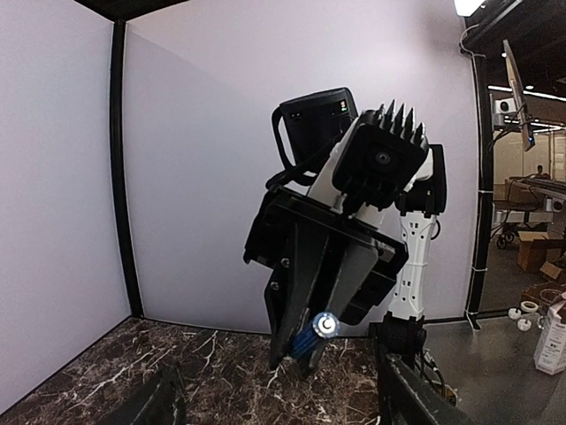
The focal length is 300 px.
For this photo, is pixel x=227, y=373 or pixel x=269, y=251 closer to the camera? pixel x=269, y=251
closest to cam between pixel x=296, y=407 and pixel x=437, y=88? pixel x=296, y=407
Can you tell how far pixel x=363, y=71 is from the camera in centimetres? approximately 66.2 centimeters
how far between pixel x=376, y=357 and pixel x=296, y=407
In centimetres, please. approximately 23.6 centimeters
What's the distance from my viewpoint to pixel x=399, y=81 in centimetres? approximately 64.8 centimeters
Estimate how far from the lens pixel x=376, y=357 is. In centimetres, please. approximately 61.2 centimeters
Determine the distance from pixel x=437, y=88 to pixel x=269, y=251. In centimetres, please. approximately 67.0 centimeters
